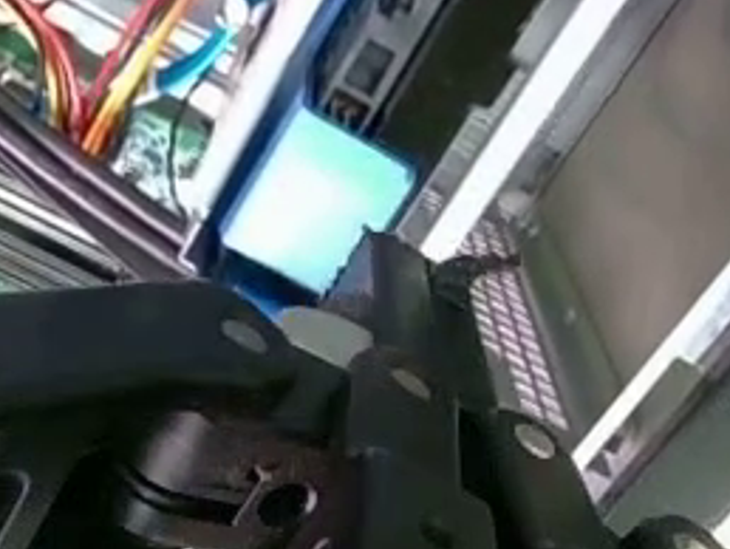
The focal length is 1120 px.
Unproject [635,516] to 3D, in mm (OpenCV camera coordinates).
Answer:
(46, 42, 191)

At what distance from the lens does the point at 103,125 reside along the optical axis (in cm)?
26.1

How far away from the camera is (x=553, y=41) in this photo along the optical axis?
177 mm

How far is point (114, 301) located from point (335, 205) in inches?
3.07

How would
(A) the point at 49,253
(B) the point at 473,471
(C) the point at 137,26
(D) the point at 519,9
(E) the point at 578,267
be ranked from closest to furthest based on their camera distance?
(B) the point at 473,471 < (D) the point at 519,9 < (C) the point at 137,26 < (E) the point at 578,267 < (A) the point at 49,253

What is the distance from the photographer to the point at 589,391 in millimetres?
250

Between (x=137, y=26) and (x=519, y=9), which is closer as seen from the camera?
(x=519, y=9)

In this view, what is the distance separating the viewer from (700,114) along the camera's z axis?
0.885 feet

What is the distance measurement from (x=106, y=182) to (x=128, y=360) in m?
0.16

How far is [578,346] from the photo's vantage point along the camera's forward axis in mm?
268

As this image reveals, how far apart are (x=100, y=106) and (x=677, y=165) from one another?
0.442 feet

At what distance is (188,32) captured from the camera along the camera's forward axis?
26.5 cm

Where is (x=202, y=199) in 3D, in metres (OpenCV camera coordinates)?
(-0.028, -0.013, 0.193)

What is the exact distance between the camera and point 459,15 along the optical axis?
17.5 cm

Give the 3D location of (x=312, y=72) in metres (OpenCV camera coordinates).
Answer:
(-0.009, -0.032, 0.182)

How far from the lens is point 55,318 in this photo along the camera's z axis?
0.10 m

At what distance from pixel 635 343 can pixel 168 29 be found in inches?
4.85

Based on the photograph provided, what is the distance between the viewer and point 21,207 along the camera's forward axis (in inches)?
12.76

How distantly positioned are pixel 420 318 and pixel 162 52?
0.488 ft

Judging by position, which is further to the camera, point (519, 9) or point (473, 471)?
point (519, 9)

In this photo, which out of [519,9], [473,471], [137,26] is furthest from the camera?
[137,26]

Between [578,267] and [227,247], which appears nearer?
[227,247]
